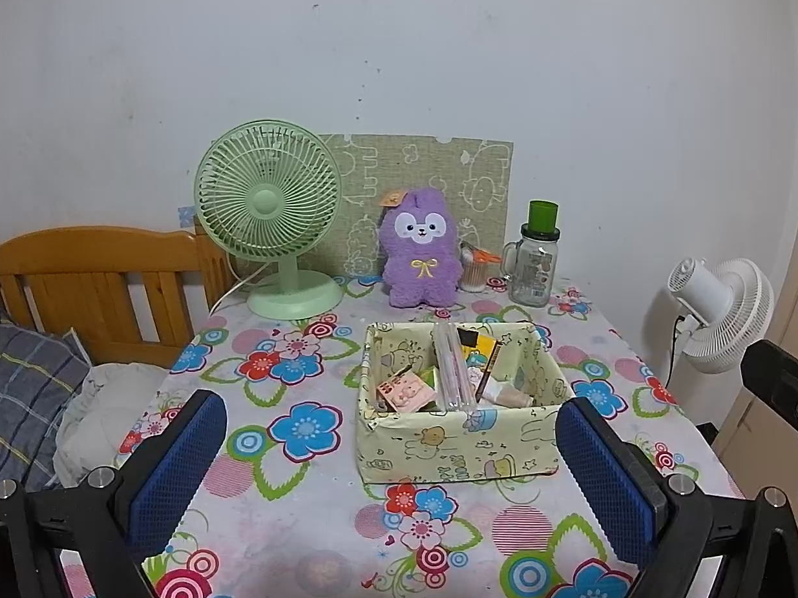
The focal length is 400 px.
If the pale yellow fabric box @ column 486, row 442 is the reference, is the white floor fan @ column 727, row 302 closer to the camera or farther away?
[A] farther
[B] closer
[A] farther
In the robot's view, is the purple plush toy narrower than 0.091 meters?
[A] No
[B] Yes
[A] No
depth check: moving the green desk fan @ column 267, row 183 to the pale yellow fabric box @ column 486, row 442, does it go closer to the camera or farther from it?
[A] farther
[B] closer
[B] closer
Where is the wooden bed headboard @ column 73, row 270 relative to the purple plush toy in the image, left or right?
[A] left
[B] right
[A] left
